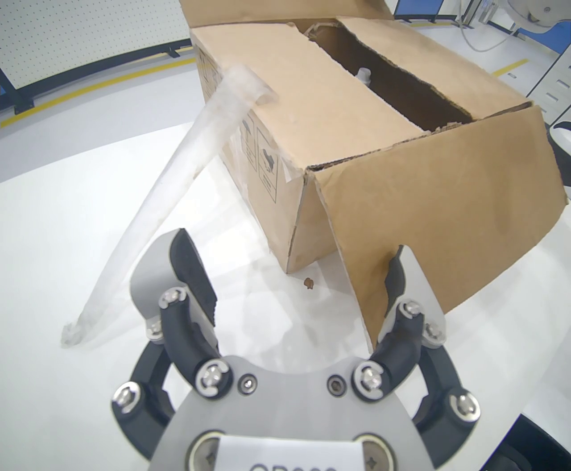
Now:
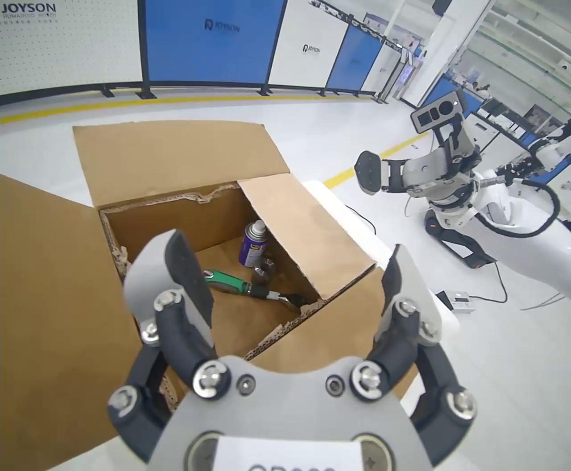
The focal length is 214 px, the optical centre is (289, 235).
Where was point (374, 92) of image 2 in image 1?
[455, 16]
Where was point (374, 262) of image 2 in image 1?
[526, 101]
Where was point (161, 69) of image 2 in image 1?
hidden
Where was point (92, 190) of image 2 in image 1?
[185, 12]
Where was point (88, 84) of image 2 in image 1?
[157, 46]
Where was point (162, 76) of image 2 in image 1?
hidden
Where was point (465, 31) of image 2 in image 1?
out of view
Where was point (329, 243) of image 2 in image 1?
[466, 75]
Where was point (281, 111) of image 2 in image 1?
hidden
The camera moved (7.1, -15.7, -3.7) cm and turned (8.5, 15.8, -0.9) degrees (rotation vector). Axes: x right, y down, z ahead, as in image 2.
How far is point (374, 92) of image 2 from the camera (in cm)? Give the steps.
Same point in image 1: (455, 16)
Lens distortion: too large to triangulate
Depth ≈ 440.0 cm
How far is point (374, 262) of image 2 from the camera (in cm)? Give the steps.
Same point in image 1: (526, 101)
Lens distortion: too large to triangulate
Depth ≈ 33.7 cm
